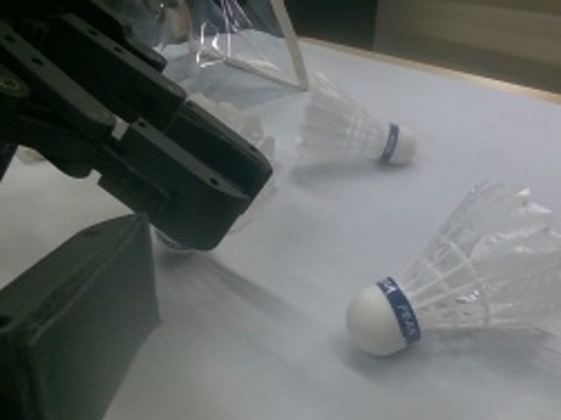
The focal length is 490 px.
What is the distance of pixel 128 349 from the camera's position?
0.078m

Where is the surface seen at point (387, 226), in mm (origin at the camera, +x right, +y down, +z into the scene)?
(58, 9, 256)

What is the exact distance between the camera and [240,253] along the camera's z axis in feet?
0.795

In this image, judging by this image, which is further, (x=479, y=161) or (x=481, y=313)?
(x=479, y=161)

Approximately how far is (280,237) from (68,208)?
12.4 centimetres

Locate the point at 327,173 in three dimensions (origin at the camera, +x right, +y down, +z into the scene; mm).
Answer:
(31, -24, 312)

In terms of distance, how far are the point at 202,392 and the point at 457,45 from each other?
170.2cm

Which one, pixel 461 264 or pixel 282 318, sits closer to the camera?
pixel 461 264

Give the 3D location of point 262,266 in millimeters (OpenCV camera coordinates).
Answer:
(-8, 27, 232)

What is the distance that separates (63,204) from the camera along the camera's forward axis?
0.292 m

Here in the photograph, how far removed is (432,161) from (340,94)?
80mm

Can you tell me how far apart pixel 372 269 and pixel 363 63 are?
1.239 feet

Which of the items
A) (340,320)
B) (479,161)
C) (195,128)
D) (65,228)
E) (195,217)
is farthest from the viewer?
(479,161)

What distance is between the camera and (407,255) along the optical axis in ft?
0.766

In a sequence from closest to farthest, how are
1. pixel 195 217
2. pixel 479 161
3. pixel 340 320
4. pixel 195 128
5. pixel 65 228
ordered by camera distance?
pixel 195 217, pixel 195 128, pixel 340 320, pixel 65 228, pixel 479 161

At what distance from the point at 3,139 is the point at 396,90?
0.383 meters

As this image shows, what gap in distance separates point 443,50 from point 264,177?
1.691 metres

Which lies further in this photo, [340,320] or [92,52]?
[340,320]

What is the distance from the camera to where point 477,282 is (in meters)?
0.165

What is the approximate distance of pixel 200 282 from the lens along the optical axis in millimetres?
225

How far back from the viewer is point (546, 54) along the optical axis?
1410 mm

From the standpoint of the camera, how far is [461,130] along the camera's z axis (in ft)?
1.201

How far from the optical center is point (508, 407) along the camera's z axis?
0.158 metres
